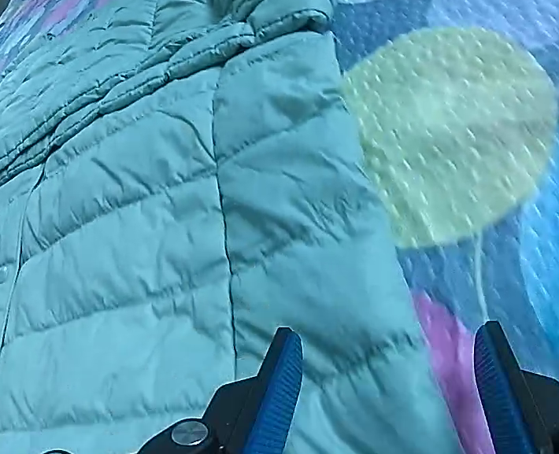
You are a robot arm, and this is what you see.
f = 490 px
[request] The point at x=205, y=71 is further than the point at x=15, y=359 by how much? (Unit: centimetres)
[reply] 3.8 cm.
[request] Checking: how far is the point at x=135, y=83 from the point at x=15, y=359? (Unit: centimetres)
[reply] 16.7 cm.
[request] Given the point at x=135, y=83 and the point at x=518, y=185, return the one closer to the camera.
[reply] The point at x=518, y=185.
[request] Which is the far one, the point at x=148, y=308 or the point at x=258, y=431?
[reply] The point at x=148, y=308.
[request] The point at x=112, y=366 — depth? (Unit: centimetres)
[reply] 17.4 cm.
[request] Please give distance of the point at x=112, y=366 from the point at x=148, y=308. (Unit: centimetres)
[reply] 2.7 cm.
